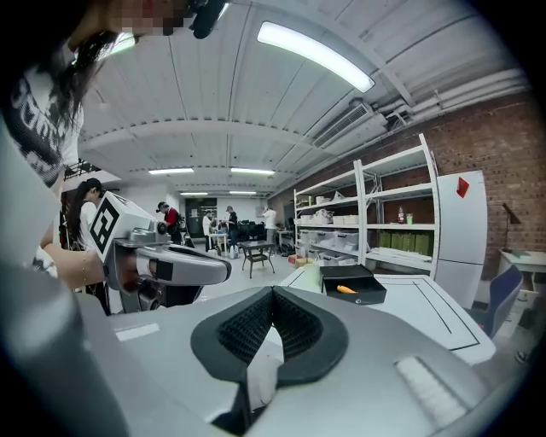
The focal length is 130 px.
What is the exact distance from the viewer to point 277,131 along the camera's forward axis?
2.270 meters

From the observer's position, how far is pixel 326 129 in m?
2.170

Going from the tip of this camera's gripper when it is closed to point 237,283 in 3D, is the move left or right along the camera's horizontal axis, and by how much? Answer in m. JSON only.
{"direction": "left", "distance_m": 0.641}

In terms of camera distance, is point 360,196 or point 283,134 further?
point 283,134

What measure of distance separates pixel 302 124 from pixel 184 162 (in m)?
3.326

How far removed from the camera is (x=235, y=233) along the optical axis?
4361 millimetres

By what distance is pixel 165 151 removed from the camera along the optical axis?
239.1 centimetres

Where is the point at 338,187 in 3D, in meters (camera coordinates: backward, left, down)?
(-2.780, -1.542, -0.793)

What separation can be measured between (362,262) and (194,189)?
599.3cm

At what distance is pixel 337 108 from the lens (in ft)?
5.249

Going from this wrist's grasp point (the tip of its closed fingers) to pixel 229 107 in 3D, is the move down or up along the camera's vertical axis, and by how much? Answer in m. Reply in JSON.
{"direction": "up", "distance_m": 1.880}

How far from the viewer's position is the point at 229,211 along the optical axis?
4282 mm

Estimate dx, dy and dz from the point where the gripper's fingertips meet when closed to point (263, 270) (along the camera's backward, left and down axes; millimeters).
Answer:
(-2752, 206, 1096)

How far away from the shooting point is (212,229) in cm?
432.1

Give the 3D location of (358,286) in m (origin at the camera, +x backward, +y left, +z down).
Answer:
(-0.500, -0.404, 0.305)

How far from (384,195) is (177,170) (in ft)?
14.012

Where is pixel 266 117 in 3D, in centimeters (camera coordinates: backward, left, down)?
(-192.8, 10.4, -184.6)

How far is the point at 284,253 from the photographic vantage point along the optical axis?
12.905ft

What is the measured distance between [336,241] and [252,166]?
10.988 feet

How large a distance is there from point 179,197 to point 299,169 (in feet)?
16.974

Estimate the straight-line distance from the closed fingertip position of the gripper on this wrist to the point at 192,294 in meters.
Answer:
0.119

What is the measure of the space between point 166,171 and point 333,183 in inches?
158.57

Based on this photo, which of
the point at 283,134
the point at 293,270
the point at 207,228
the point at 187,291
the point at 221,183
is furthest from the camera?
the point at 221,183

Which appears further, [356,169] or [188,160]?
[188,160]

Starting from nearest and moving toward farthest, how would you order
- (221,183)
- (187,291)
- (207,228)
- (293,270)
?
(187,291) < (293,270) < (207,228) < (221,183)

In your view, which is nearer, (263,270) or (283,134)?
(283,134)

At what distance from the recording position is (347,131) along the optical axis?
1818 millimetres
